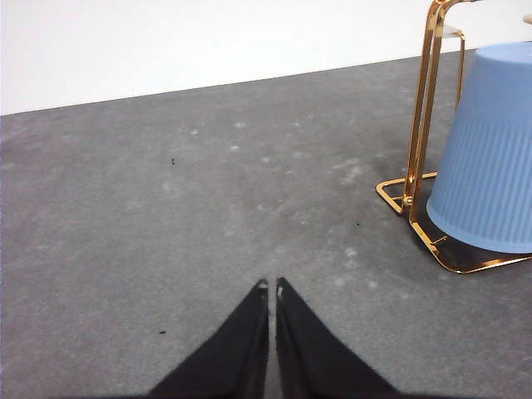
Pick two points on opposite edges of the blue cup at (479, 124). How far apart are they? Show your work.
Physical size ≈ 11.6 cm
Opposite edges: (479, 49), (479, 246)
Size in pixels = 246 - 49 = 197 px
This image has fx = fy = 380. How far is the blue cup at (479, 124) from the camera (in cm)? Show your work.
Depth = focal length · physical size / size in pixels = 380 · 11.6 / 197 = 22.4 cm
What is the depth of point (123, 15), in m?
0.596
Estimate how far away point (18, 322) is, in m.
0.266
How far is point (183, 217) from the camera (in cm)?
35.6
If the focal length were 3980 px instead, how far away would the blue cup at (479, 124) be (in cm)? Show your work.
Depth = focal length · physical size / size in pixels = 3980 · 11.6 / 197 = 234.4 cm
